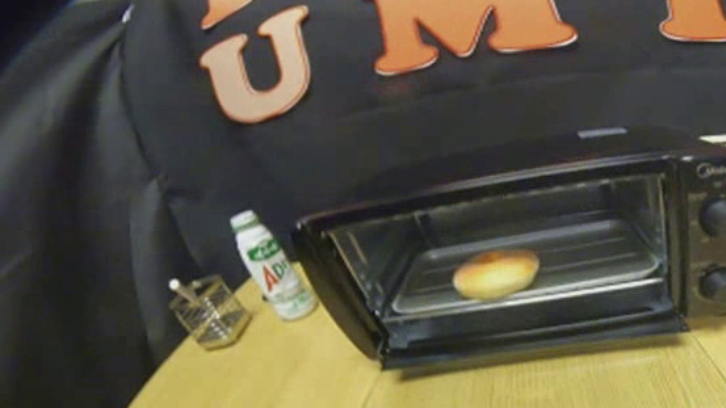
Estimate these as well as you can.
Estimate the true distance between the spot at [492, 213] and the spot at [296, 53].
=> I'd say 0.648 m.
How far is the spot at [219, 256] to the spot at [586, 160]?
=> 1.095 m
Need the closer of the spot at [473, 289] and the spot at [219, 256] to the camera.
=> It's the spot at [473, 289].
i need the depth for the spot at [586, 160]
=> Looks like 0.272 m.
